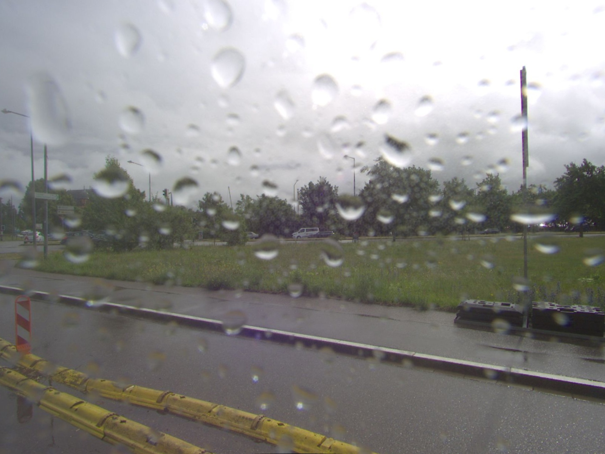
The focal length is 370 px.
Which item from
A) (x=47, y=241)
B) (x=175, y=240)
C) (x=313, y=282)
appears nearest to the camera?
(x=313, y=282)

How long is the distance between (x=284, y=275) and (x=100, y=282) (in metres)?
5.42

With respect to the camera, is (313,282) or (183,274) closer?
(313,282)

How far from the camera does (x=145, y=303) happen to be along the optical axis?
7.59 metres

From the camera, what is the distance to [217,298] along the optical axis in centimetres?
877

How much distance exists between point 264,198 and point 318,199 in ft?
36.4

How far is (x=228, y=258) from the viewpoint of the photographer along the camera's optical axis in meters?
16.9

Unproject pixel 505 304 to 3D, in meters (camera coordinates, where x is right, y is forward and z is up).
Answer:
(3.45, 6.36, -1.27)

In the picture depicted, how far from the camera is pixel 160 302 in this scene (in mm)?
7663

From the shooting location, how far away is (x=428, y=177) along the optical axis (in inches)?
2916

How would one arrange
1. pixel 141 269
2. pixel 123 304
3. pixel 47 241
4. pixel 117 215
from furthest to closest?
pixel 47 241 > pixel 117 215 > pixel 141 269 > pixel 123 304

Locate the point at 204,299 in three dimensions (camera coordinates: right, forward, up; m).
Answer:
(-2.13, 8.02, -1.51)

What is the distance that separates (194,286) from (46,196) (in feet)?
38.5

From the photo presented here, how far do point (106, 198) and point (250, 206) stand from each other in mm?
45481

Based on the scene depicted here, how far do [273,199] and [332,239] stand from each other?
3495 centimetres

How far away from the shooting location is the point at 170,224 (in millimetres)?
25330

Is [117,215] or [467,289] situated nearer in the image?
[467,289]

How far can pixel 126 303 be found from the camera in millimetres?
7637

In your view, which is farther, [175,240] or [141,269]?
[175,240]

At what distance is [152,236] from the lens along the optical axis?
2389 centimetres

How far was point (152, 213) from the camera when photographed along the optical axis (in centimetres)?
2424

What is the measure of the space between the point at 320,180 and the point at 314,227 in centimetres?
900

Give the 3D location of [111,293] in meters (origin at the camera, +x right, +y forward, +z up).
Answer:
(-4.55, 8.74, -1.52)
